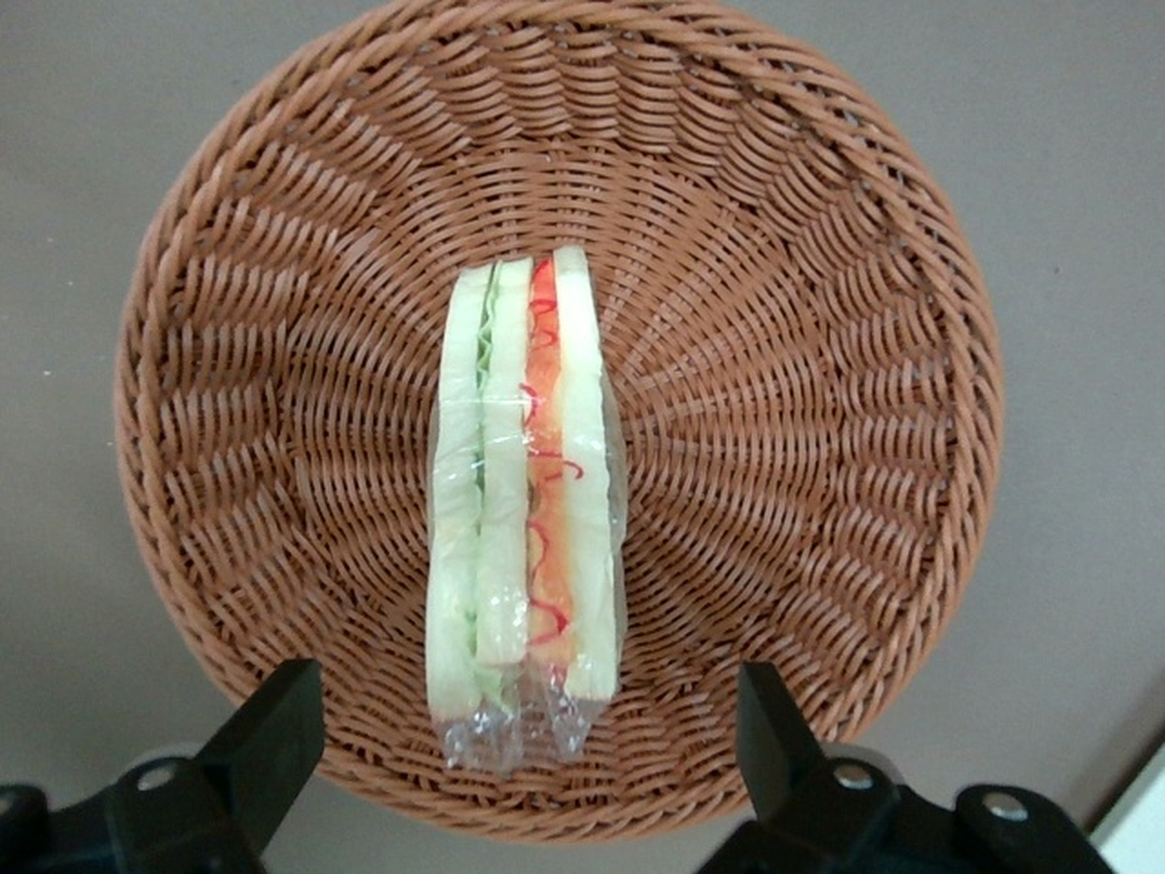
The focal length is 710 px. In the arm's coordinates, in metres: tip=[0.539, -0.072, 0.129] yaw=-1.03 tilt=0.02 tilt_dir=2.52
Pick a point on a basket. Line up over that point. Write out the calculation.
Basket: pixel (820, 328)
Going straight down, the gripper lands at: (537, 657)
Gap right in the image ≈ 0.100 m
Gap up in the image ≈ 0.077 m
Image right, in the arm's axes = (cos(yaw), sin(yaw)) = (cos(-1.03), sin(-1.03)) = (0.515, -0.857)
Image up, in the arm's axes = (-sin(yaw), cos(yaw)) = (0.857, 0.515)
Move = gap right * image right + gap up * image up = 0.100 * (0.515, -0.857) + 0.077 * (0.857, 0.515) = (0.117, -0.046) m
New position = tip + move = (0.539, -0.072) + (0.117, -0.046) = (0.656, -0.118) m
Distance to move = sqrt(0.117^2 + (-0.046)^2) = 0.126 m
Lined up before moving (within 0.02 m)? 0.126 >= 0.02, so no
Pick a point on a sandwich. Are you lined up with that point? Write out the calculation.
Sandwich: pixel (523, 527)
Going straight down, the gripper lands at: (537, 657)
Gap right in the image ≈ -0.005 m
Gap up in the image ≈ 0.027 m
Image right, in the arm's axes = (cos(yaw), sin(yaw)) = (cos(-1.03), sin(-1.03)) = (0.515, -0.857)
Image up, in the arm's axes = (-sin(yaw), cos(yaw)) = (0.857, 0.515)
Move = gap right * image right + gap up * image up = -0.005 * (0.515, -0.857) + 0.027 * (0.857, 0.515) = (0.021, 0.018) m
New position = tip + move = (0.539, -0.072) + (0.021, 0.018) = (0.560, -0.054) m
Distance to move = sqrt(0.021^2 + 0.018^2) = 0.028 m
Lined up (within 0.02 m)? 0.028 >= 0.02, so no
